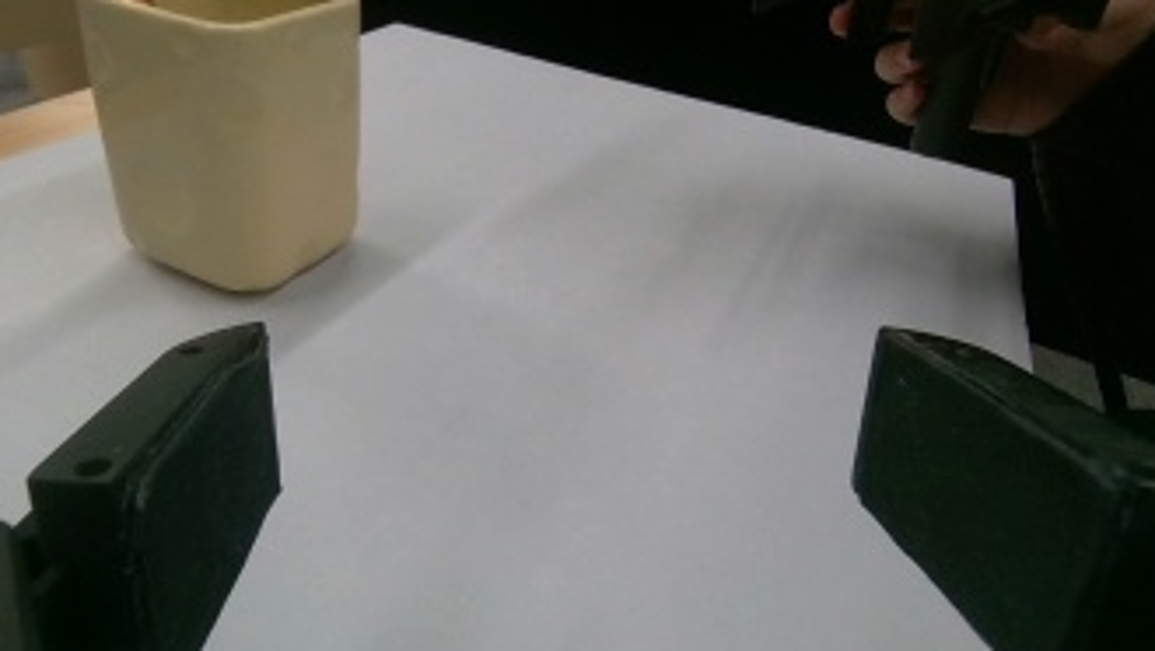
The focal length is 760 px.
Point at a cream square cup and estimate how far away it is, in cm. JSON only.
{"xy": [225, 64], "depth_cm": 25.6}
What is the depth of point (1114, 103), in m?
0.349
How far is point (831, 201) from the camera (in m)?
0.450
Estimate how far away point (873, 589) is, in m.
0.231
